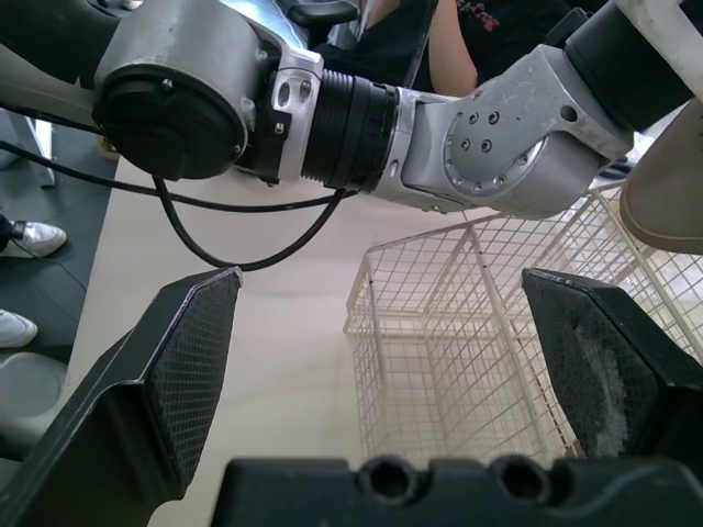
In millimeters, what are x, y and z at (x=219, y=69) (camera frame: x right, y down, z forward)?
(-56, -80, 177)

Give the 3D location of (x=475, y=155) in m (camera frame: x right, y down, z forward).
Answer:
(0.052, -0.047, 0.187)

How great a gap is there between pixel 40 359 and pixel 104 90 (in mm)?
381

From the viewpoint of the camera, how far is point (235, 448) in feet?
1.00

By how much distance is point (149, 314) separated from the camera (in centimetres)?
7.2

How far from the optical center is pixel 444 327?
0.40 metres

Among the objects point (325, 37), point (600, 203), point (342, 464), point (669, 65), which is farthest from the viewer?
point (325, 37)

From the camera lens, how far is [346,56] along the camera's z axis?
942 mm

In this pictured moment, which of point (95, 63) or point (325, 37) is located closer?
point (95, 63)

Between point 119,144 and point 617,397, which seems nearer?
point 617,397

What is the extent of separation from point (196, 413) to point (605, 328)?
72 mm

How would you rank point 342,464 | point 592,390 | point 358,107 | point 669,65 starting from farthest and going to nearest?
point 358,107
point 669,65
point 592,390
point 342,464

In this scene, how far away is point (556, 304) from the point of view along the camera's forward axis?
0.288 feet

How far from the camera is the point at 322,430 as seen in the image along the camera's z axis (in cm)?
32.7

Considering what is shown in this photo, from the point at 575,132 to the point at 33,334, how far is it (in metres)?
1.25

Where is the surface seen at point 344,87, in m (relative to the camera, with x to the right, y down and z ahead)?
(-0.005, -0.082, 0.201)

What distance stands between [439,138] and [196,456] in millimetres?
172

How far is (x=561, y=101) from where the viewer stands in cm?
15.5

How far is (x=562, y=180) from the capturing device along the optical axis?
173 millimetres

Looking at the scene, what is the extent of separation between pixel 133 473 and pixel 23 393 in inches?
18.10

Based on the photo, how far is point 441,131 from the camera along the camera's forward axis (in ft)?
0.67

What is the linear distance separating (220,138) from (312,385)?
0.23m
